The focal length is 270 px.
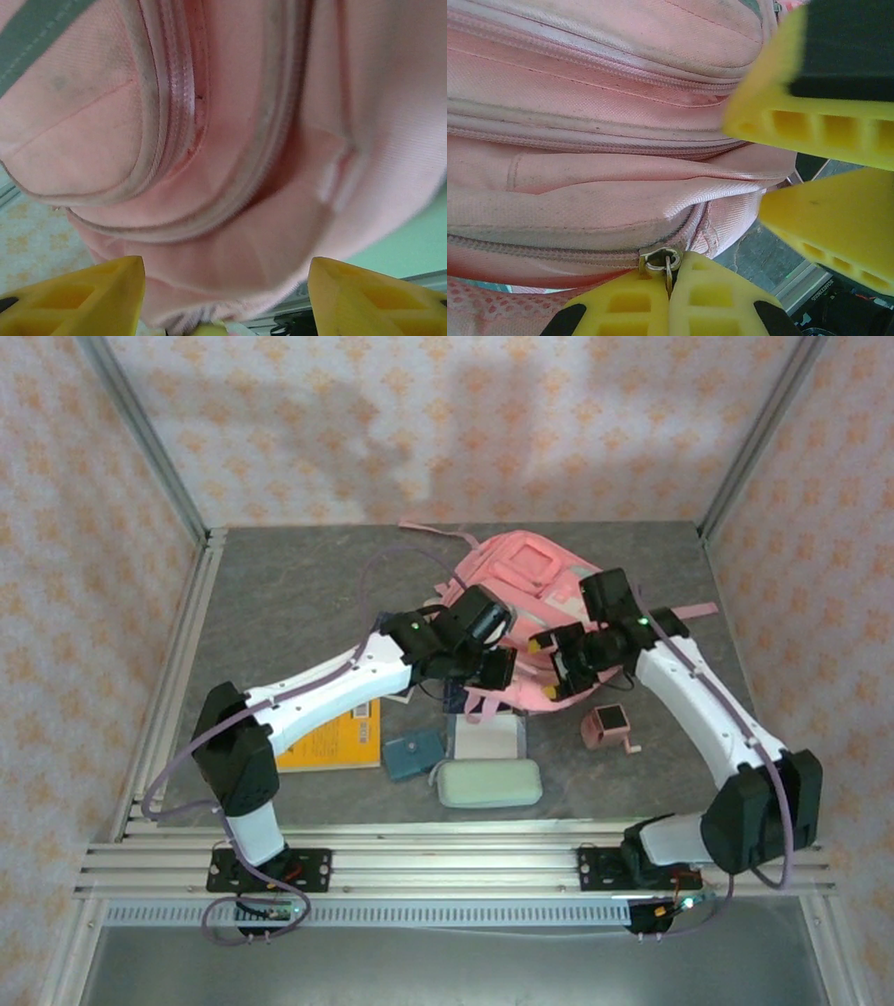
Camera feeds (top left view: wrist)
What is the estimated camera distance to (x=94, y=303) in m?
0.06

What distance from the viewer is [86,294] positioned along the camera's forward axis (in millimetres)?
71

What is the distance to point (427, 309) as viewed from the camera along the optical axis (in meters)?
0.06

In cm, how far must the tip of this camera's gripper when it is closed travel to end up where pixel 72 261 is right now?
78.7

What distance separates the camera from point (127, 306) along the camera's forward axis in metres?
0.08

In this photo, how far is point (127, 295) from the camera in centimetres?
7.9

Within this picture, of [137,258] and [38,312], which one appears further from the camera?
[137,258]

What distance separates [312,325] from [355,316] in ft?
1.77

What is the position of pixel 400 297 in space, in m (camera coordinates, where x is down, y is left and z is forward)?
(0.033, -0.044, 0.069)

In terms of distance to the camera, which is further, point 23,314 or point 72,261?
point 72,261

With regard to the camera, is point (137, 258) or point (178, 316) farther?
point (178, 316)

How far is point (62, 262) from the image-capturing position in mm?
718

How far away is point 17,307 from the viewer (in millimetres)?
61

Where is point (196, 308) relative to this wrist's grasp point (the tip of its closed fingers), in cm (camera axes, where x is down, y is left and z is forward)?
(2.9, 1.4, 2.8)

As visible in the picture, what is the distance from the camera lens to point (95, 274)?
0.08m

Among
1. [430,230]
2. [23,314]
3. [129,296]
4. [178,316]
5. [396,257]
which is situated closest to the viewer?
[23,314]

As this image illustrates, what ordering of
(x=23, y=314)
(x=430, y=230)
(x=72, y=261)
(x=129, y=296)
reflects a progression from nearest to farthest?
(x=23, y=314) < (x=129, y=296) < (x=430, y=230) < (x=72, y=261)

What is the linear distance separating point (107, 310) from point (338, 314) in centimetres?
5.9

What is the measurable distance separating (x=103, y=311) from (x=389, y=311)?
6.6cm

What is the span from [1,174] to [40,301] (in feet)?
2.77

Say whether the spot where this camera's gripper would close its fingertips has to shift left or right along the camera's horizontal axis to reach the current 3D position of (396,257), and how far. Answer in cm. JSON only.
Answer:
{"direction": "right", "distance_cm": 15.3}

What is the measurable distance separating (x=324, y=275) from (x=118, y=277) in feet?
0.19

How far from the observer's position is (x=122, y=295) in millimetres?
76

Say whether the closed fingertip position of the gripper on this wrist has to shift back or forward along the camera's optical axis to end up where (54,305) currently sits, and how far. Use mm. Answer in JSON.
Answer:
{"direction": "back", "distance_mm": 25}

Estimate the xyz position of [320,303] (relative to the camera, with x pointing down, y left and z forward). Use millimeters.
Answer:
(42, -29, 83)

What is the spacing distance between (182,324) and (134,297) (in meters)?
0.05

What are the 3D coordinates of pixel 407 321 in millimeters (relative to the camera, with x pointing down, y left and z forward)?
(34, -39, 59)
